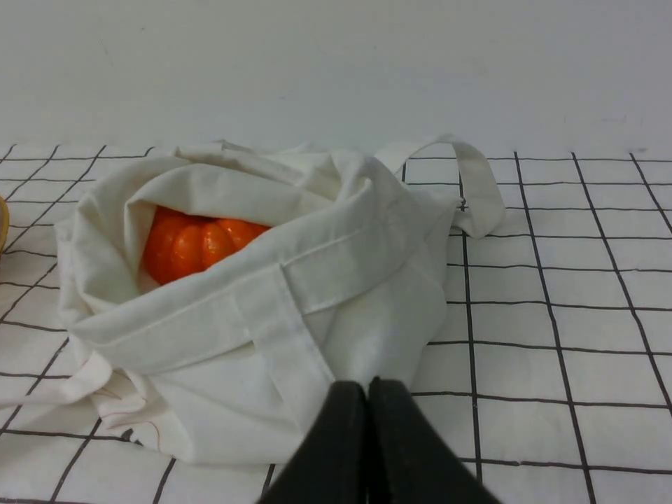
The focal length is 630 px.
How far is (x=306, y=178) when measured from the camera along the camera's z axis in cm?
40.0

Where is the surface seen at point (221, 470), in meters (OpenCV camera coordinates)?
(-0.055, 0.106, 0.307)

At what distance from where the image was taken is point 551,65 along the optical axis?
1.684 feet

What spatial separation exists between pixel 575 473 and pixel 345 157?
0.635ft

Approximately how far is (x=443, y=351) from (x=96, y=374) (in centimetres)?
19.0

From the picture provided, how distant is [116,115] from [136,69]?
0.058 metres

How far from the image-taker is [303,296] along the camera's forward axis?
0.906 ft

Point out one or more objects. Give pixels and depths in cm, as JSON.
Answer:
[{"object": "bag", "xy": [248, 350], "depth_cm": 27.9}]

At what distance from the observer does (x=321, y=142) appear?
59.7 cm

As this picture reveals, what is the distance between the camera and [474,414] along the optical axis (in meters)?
0.324

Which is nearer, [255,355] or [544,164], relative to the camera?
[255,355]

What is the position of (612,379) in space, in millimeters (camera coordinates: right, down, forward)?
(146, 68, 333)

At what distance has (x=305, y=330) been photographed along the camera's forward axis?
0.274m

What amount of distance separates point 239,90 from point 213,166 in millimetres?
209

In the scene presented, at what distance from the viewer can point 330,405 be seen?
0.338ft

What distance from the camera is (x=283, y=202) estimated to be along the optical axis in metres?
0.391

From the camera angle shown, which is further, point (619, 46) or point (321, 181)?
point (619, 46)

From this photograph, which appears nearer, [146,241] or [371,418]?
[371,418]
